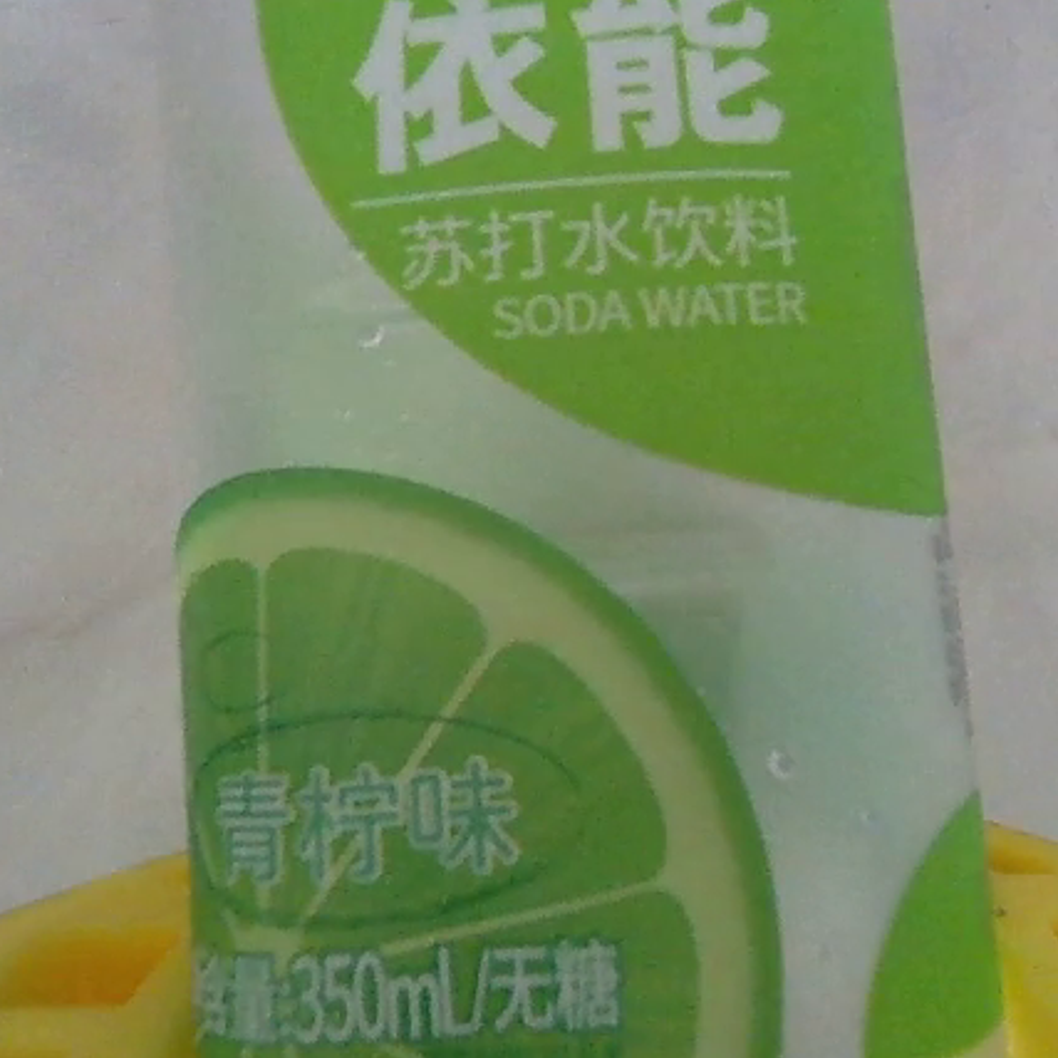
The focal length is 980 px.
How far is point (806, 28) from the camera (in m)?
0.065
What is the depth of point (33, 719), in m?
0.138
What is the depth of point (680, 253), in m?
0.061
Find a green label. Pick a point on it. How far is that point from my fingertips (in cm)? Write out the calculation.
Where the fingertips would meet: pixel (611, 868), depth ≈ 9.3 cm
Green label: pixel (598, 127), depth ≈ 6.3 cm
Forward = object depth - fingertip depth = 6.3 - 9.3 = -3.0 cm
Right of the fingertips ≈ -0.1 cm
Down from the fingertips ≈ -5.9 cm
Straight-line distance = √(forward² + right² + down²) = √((-3.0)² + (-0.1)² + (-5.9)²) = 6.6 cm
